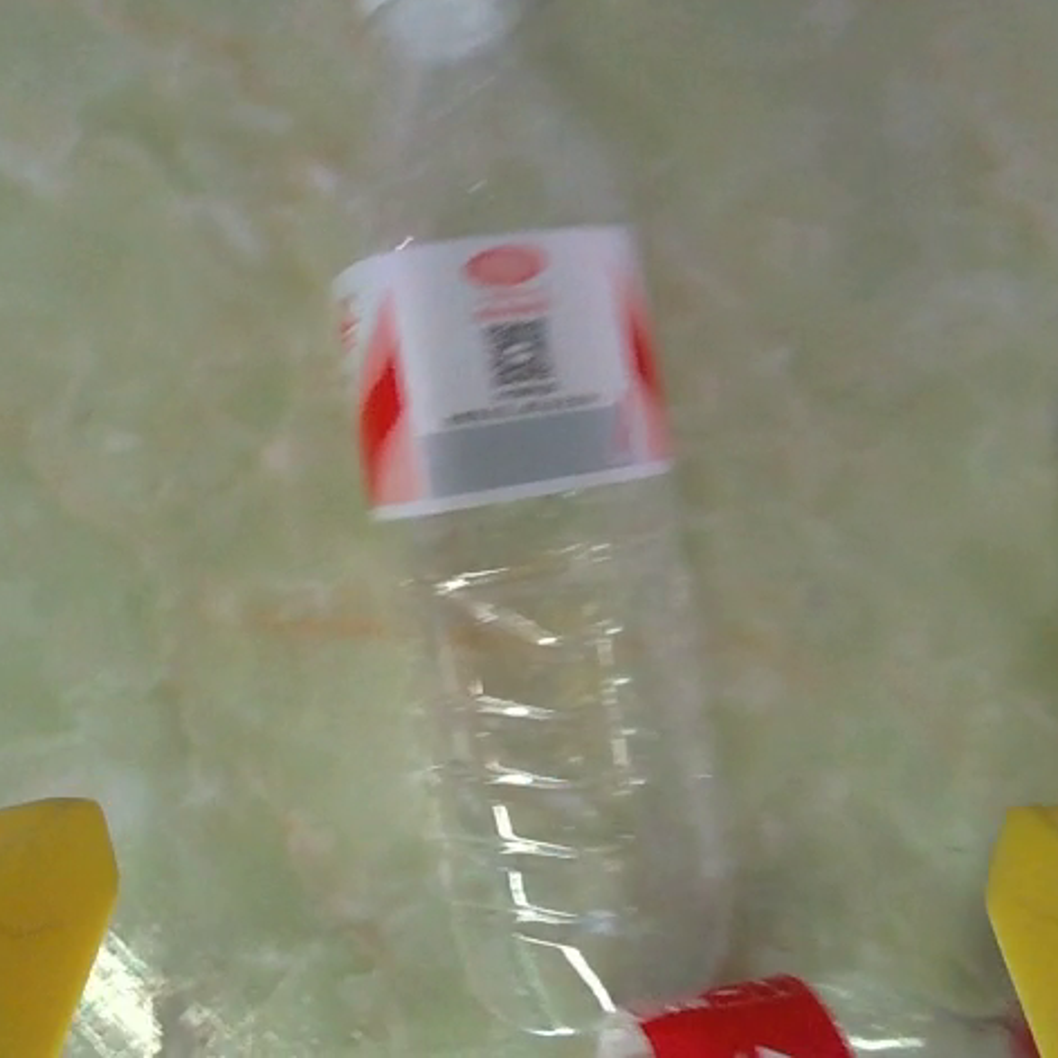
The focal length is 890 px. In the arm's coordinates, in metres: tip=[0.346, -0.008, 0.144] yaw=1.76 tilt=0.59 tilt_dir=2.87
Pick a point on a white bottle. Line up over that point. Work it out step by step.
White bottle: pixel (497, 322)
Spot straight below the gripper: (406, 643)
Error right in the picture ≈ 0.008 m
Error up in the picture ≈ 0.066 m
Picture right, in the arm's axes = (cos(yaw), sin(yaw)) = (cos(1.76), sin(1.76)) = (-0.188, 0.982)
Picture up, in the arm's axes = (-sin(yaw), cos(yaw)) = (-0.982, -0.188)
Move = error right × picture right + error up × picture up = 0.008 × (-0.188, 0.982) + 0.066 × (-0.982, -0.188) = (-0.066, -0.005) m
Goal = tip + move = (0.346, -0.008) + (-0.066, -0.005) = (0.280, -0.013) m
Length of the move = √((-0.066)² + (-0.005)²) = 0.066 m
Already lined up (within 0.02 m)? 0.066 ≥ 0.02, so no
